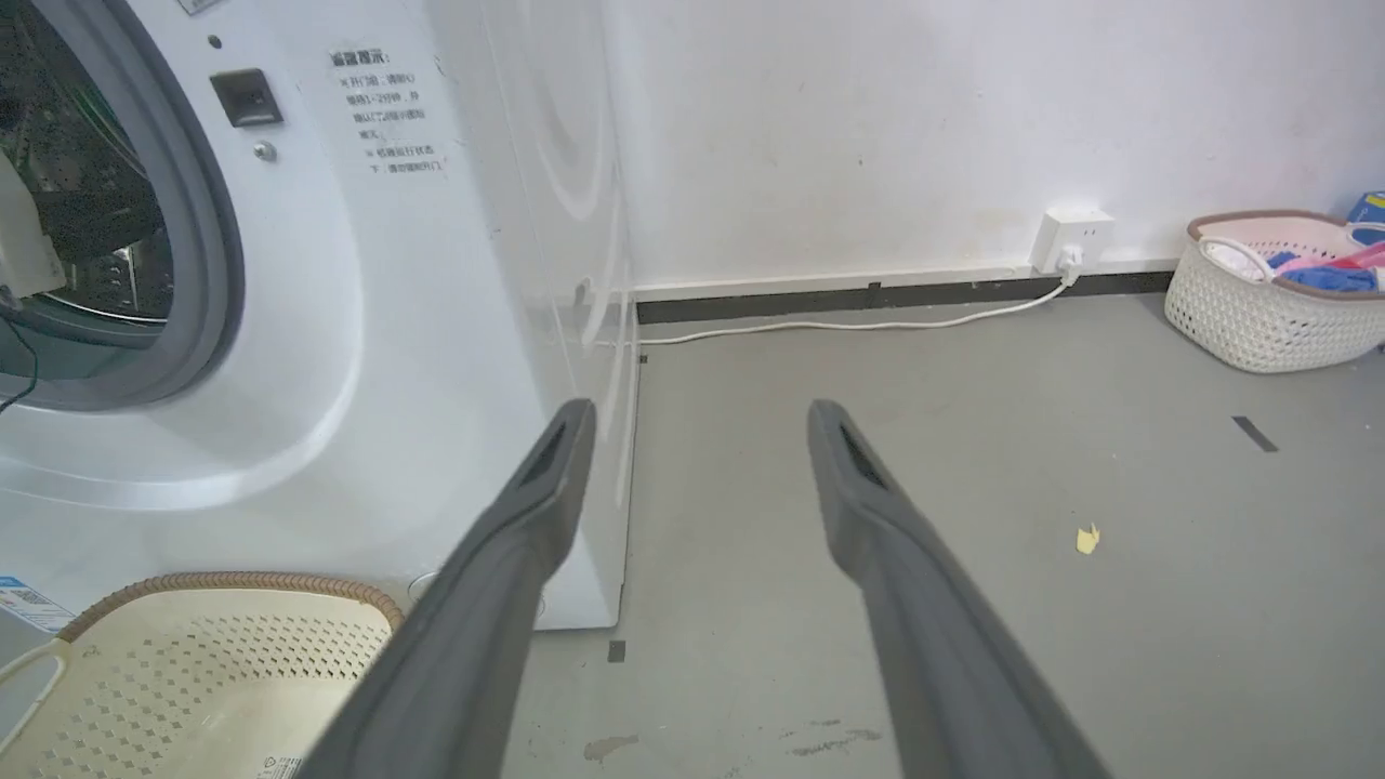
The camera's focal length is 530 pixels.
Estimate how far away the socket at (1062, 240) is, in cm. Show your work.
Actual span ≈ 11.5 cm
Opposite edges: (1036, 240), (1111, 240)
Span in the image = 1111 - 1036 = 75 px
Depth = focal length × actual span / span in the image = 530 × 11.5 / 75 = 81.3 cm
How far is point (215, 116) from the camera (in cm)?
22.4
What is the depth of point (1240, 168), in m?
0.753
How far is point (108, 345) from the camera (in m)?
0.362
